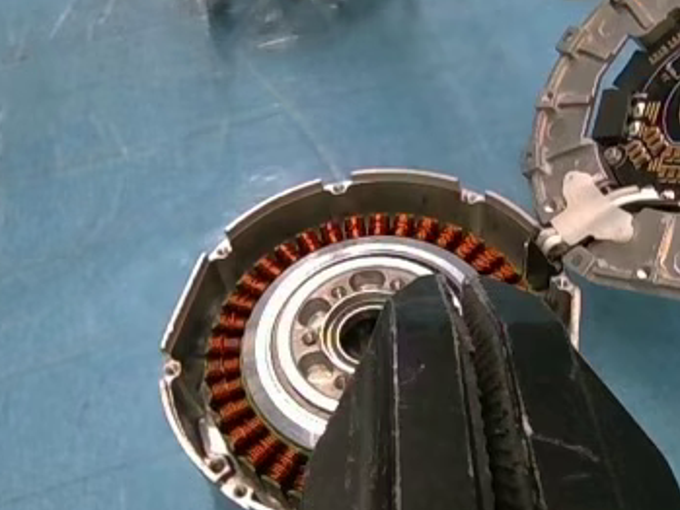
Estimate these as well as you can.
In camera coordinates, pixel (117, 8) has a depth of thirty-four centimetres.
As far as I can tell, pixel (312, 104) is twenty-eight centimetres from the camera.
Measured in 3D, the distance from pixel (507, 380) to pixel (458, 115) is twenty-one centimetres.
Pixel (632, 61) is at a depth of nineteen centimetres.
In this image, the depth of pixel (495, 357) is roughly eight centimetres.
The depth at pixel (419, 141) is twenty-six centimetres.
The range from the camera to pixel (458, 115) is twenty-seven centimetres.
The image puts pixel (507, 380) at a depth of seven centimetres.
